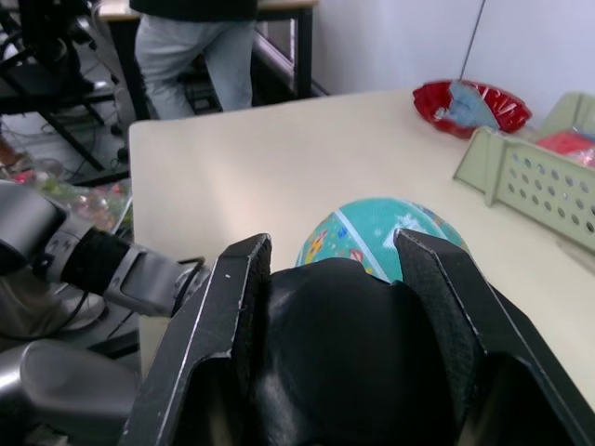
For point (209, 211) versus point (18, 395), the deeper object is point (209, 211).
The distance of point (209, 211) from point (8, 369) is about 304 mm.
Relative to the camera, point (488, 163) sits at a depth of 528 mm.
